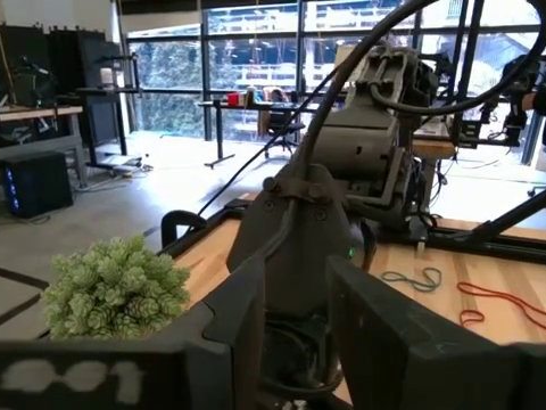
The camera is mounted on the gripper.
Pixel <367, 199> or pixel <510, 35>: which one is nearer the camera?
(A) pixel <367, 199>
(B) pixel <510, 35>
A

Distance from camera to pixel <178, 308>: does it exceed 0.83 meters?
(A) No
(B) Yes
A

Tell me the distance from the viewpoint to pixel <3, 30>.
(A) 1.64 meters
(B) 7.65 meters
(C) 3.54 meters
C

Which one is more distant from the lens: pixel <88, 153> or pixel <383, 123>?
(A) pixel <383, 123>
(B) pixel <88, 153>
B

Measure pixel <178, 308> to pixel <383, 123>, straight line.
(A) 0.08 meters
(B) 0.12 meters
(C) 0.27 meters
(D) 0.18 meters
C

